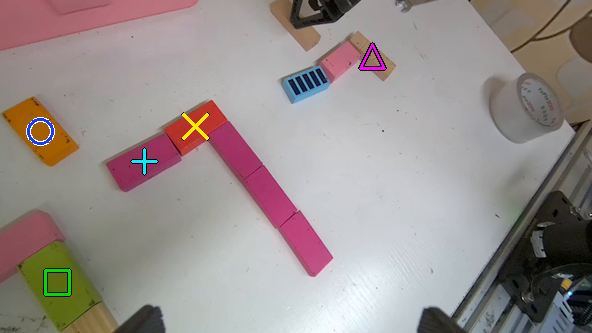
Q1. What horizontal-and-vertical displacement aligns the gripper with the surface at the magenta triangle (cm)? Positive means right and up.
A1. [+11.4, +5.2]

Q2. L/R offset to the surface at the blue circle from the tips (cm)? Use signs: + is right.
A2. -22.7

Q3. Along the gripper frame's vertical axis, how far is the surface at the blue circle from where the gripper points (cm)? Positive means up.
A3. +0.9

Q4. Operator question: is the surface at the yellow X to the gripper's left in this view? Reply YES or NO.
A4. YES

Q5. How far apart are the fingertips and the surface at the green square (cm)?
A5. 22.3

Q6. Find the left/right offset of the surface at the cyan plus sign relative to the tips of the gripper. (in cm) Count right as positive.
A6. -14.4

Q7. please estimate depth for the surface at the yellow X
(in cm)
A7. 27.9

